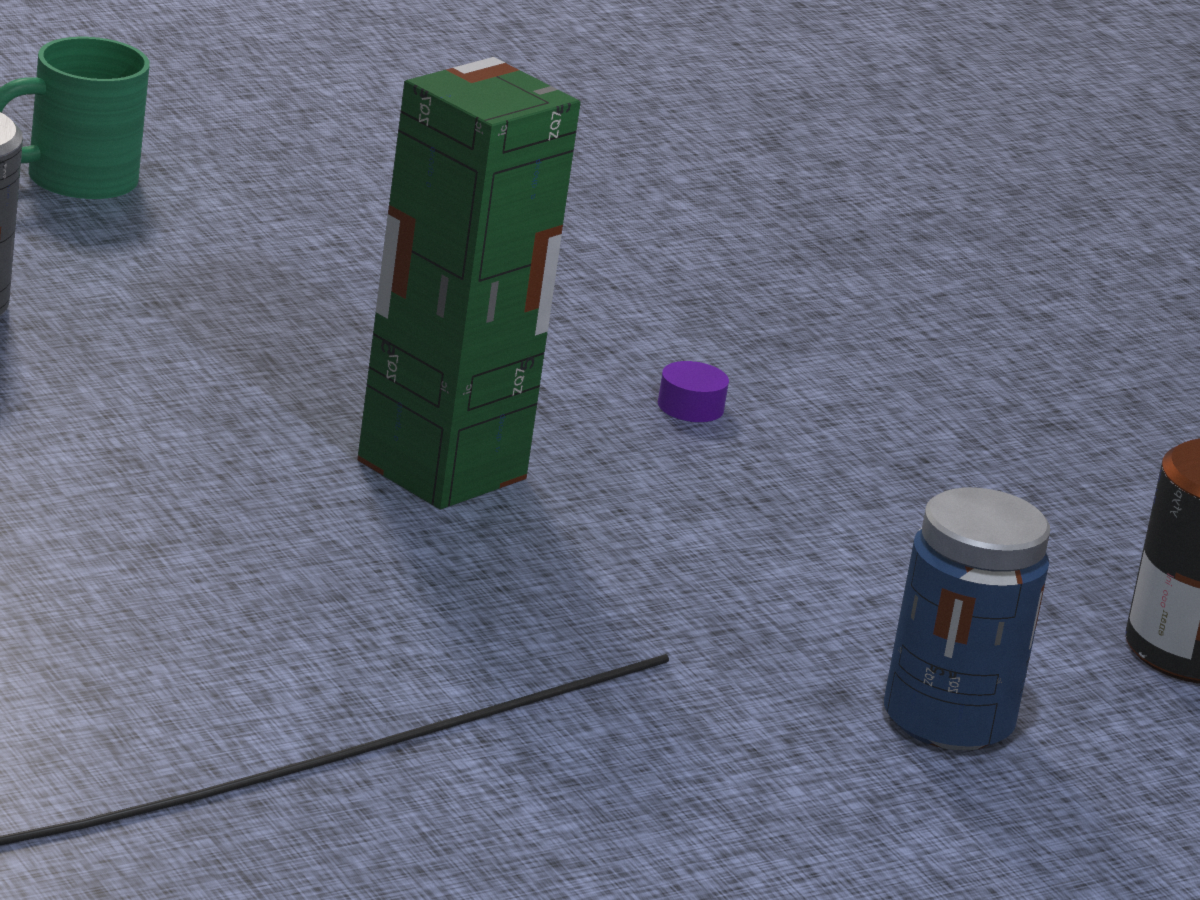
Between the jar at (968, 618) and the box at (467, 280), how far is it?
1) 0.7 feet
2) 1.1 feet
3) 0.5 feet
2) 1.1 feet
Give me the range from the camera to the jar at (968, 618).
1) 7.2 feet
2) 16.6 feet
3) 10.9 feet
1) 7.2 feet
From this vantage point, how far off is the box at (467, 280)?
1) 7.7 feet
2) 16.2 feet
1) 7.7 feet
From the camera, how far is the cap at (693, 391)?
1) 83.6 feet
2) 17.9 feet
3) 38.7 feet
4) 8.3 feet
4) 8.3 feet
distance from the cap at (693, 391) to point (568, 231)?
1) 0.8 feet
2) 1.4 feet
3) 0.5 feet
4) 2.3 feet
1) 0.8 feet
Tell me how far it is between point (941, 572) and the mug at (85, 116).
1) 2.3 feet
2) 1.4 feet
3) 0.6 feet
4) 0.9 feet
1) 2.3 feet
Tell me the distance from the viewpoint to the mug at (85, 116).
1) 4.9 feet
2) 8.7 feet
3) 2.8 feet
2) 8.7 feet
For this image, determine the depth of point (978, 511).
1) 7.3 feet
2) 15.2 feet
1) 7.3 feet
